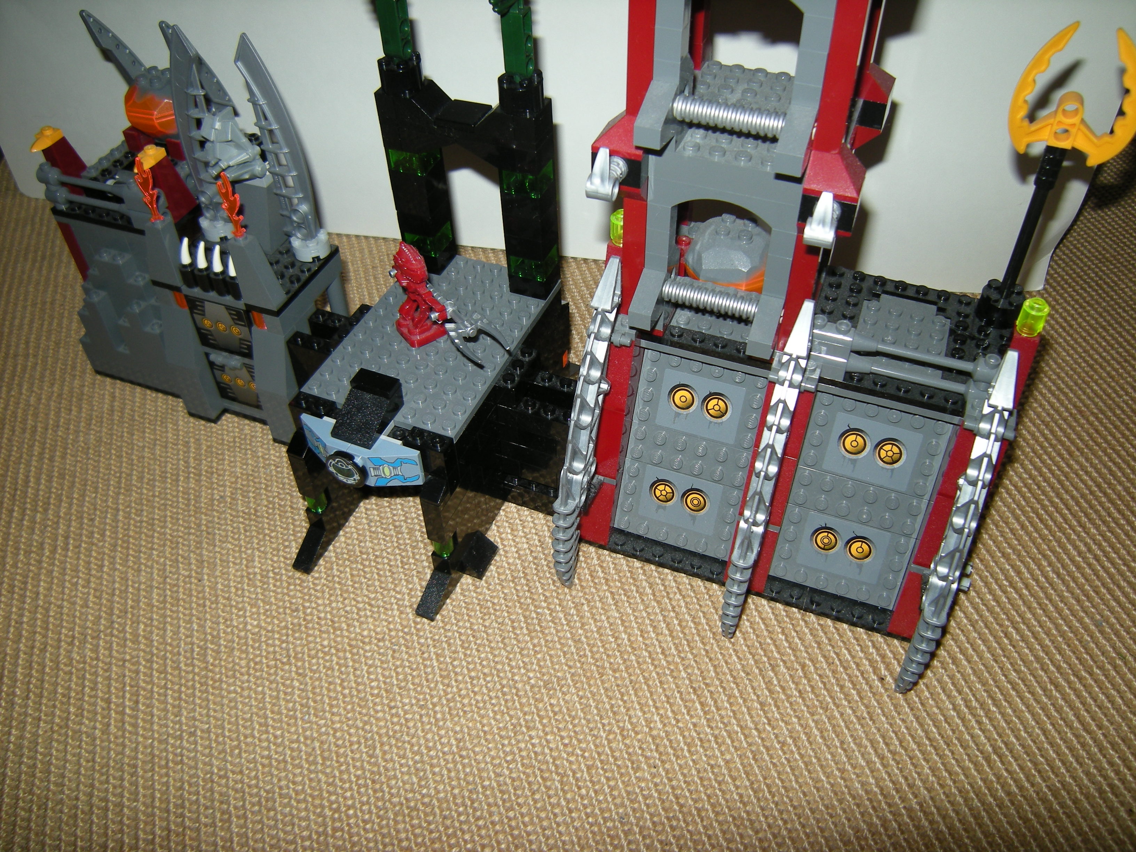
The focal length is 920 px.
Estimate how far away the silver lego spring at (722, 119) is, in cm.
26.7
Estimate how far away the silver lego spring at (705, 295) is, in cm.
30.7
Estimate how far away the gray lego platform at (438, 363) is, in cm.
36.1
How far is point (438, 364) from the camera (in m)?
0.358
